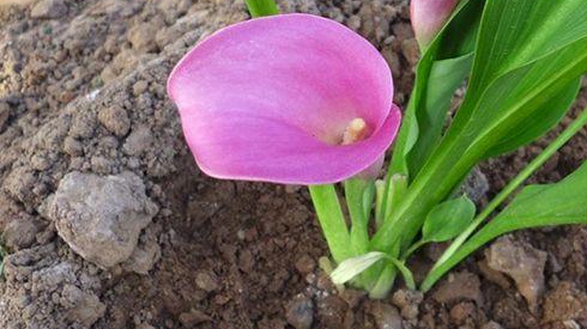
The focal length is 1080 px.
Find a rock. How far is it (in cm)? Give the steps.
Location: (102, 215)
Opposite edges: (52, 205), (147, 224)
Apparent size = √((147 − 52)² + (224 − 205)²) = 97 px
Real size ≈ 3.7 cm
Distance from the camera = focal length × real size / apparent size = 1080 × 3.7 / 97 = 41.2 cm
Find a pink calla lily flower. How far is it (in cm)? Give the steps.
Location: (285, 101)
Opposite edges: (168, 91), (398, 110)
Apparent size = √((398 − 168)² + (110 − 91)²) = 231 px
Real size ≈ 6.7 cm
Distance from the camera = focal length × real size / apparent size = 1080 × 6.7 / 231 = 31.3 cm
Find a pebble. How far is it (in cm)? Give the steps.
Location: (519, 267)
Opposite edges: (496, 241), (542, 292)
Apparent size = √((542 − 496)² + (292 − 241)²) = 69 px
Real size ≈ 2.7 cm
Distance from the camera = focal length × real size / apparent size = 1080 × 2.7 / 69 = 42.3 cm
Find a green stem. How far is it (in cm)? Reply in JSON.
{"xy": [563, 138], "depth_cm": 39.9}
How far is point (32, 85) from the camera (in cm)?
49.2
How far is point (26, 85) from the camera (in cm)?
49.2
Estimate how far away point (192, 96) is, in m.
0.31
